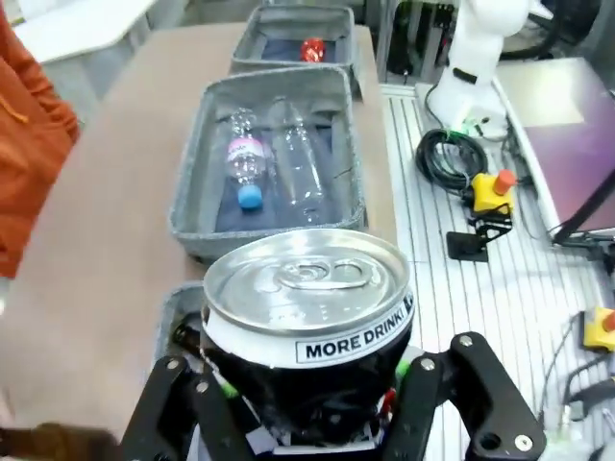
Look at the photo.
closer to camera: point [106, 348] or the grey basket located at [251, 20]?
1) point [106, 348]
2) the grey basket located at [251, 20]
1

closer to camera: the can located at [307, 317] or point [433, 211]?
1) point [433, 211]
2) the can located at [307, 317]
2

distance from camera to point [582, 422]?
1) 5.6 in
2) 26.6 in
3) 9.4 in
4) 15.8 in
4

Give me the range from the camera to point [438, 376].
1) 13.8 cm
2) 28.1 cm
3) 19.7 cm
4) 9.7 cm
4

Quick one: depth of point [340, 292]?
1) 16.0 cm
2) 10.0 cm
2

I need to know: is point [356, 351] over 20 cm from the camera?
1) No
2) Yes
1

